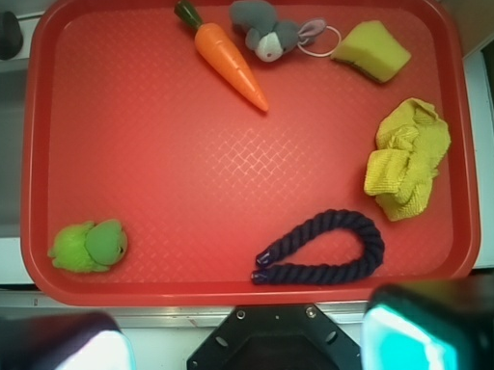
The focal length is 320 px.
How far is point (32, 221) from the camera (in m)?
0.270
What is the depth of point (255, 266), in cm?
28.3
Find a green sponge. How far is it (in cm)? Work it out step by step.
Location: (369, 48)
Edge pixels: (349, 33), (392, 76)
Size in pixels = √((392 - 349)² + (76 - 33)²) = 61 px
Physical size ≈ 5.4 cm
Distance from the camera = focal length · physical size / size in pixels = 320 · 5.4 / 61 = 28.3 cm
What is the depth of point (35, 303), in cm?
29.2
